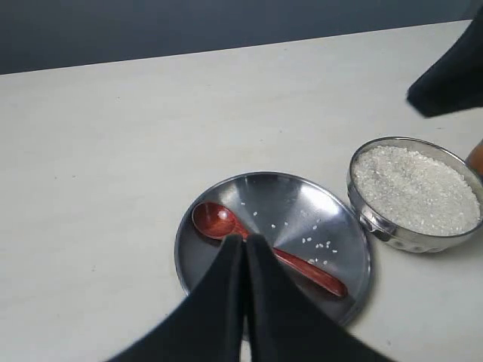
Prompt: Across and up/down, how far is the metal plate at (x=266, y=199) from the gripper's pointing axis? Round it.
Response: 3 centimetres right and 12 centimetres down

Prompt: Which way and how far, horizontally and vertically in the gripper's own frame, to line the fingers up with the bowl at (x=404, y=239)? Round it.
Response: 16 centimetres right and 12 centimetres down

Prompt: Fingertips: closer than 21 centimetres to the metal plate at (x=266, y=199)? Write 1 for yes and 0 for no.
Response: 0

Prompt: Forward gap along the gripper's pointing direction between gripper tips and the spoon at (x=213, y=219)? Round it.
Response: around 27 centimetres

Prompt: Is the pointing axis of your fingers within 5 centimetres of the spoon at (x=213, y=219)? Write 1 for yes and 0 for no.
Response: 0

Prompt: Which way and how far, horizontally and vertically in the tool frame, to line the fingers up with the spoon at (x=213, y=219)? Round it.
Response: 3 centimetres left and 13 centimetres down

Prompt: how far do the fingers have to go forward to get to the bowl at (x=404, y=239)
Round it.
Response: around 21 centimetres

